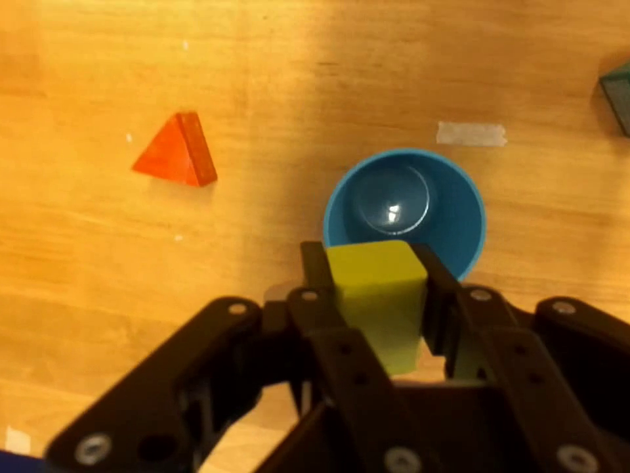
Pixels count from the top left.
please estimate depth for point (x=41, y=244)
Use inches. It's 14.6 in away.
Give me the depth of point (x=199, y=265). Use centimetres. It's about 35.9 cm away.
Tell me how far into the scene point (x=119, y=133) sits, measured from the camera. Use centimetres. Around 34.1 cm.
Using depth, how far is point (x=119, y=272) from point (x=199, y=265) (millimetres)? Approximately 66 mm.
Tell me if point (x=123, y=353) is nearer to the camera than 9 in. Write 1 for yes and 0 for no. 0
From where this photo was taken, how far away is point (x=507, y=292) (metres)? Somewhere near 0.340 m.
